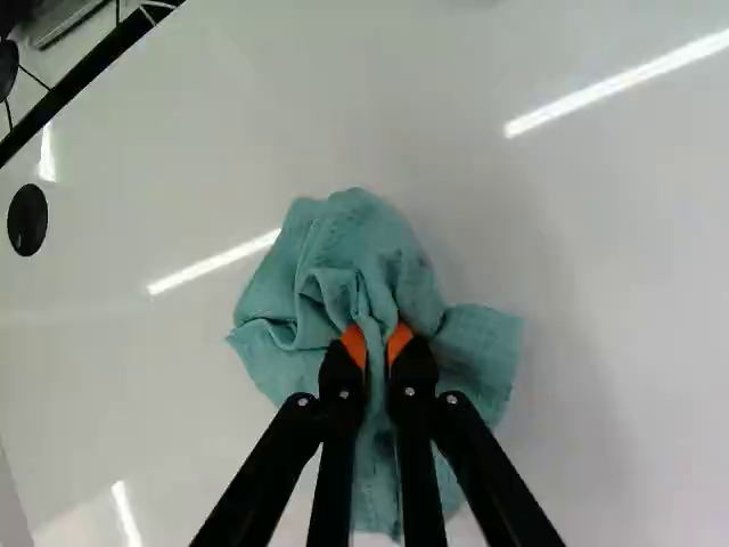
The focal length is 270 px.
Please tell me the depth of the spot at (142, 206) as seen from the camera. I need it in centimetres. It's 27.4 cm away.
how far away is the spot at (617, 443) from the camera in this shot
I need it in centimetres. Its depth is about 17.4 cm.
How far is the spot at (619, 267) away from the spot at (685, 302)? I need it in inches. I'd say 1.7 in.
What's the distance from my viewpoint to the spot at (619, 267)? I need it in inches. Looks like 6.8 in.
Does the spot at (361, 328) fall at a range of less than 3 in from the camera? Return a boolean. False
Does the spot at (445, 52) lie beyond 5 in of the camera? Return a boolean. True
